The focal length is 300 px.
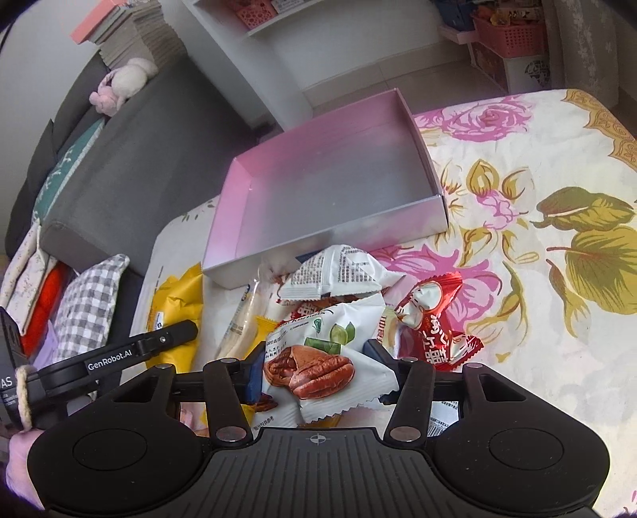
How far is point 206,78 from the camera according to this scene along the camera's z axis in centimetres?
85.6

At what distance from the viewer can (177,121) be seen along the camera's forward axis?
27.81 inches

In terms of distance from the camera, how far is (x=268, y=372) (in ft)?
0.383

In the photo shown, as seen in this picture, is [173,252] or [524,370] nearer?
[524,370]

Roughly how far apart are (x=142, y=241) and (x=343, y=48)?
0.963m

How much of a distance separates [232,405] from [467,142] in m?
0.328

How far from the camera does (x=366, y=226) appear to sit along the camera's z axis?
0.236 meters

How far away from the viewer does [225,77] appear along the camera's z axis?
906mm

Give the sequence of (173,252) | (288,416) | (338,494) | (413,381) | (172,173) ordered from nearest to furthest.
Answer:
1. (338,494)
2. (413,381)
3. (288,416)
4. (173,252)
5. (172,173)

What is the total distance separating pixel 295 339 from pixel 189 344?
14.3cm

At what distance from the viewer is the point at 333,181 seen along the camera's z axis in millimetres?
336

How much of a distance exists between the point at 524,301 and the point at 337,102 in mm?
1124

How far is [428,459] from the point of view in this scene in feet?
0.158

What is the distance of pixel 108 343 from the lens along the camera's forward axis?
0.416 metres

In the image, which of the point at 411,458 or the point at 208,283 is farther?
the point at 208,283

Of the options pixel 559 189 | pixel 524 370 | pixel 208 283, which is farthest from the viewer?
pixel 208 283

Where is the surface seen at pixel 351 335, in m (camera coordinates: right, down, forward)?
(0.014, 0.025, 0.126)

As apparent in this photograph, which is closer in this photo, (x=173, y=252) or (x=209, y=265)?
(x=209, y=265)

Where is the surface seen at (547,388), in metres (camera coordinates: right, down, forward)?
(0.156, 0.076, 0.148)

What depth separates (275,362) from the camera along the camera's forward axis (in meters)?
0.117

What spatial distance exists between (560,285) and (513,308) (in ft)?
0.150

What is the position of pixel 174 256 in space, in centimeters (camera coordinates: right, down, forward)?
(-23.0, -3.3, 43.6)

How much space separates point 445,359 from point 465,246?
102mm
